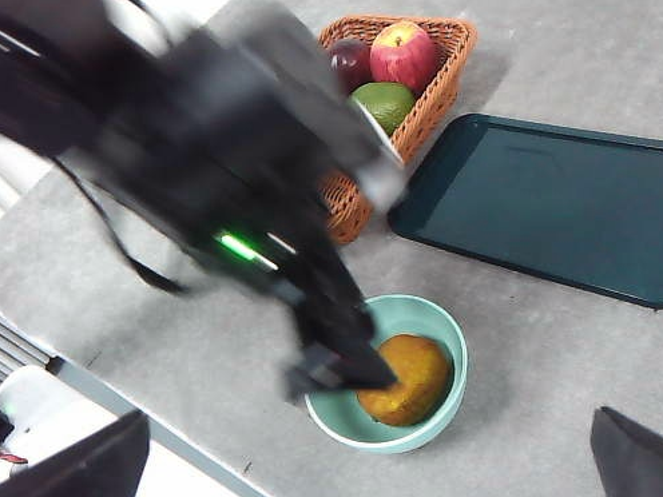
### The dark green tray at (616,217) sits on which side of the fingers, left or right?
Pretty sure it's right.

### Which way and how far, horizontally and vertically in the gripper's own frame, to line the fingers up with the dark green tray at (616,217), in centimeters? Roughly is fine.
Go 20 centimetres right and 6 centimetres down.

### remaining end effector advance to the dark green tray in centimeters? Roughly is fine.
Approx. 38 centimetres.

